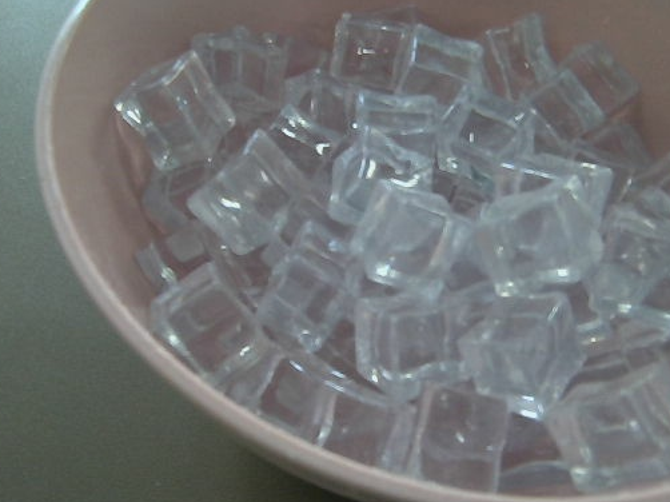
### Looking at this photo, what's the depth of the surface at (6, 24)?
It's about 302mm away.

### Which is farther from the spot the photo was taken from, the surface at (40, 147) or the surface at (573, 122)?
The surface at (573, 122) is the more distant one.

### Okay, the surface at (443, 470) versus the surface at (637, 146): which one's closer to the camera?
The surface at (443, 470) sits closer.

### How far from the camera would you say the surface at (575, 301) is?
Estimated at 159mm.

